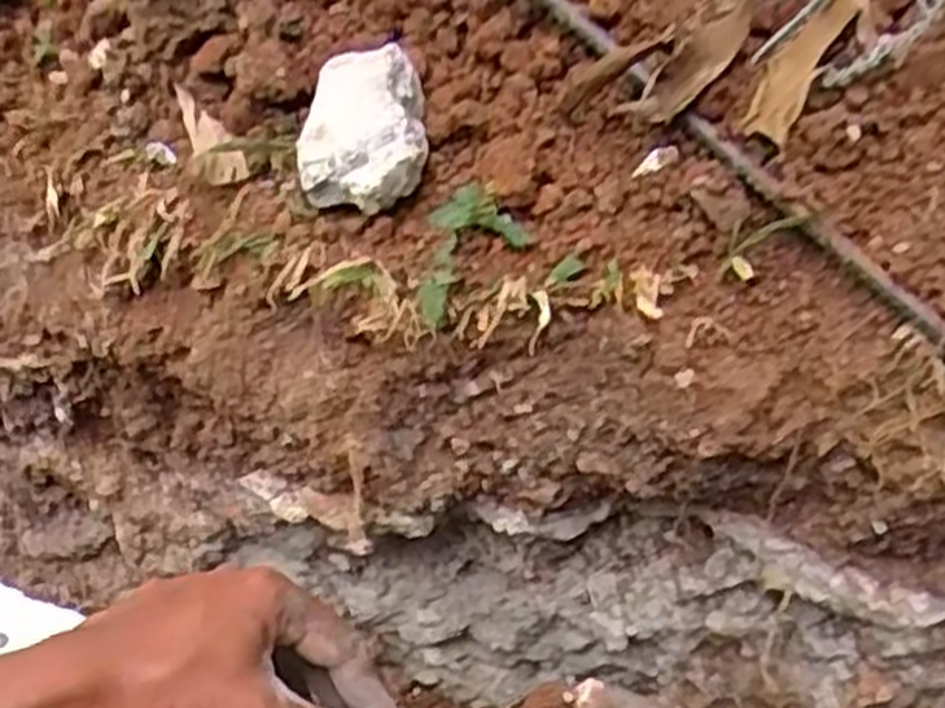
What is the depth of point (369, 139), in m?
0.606
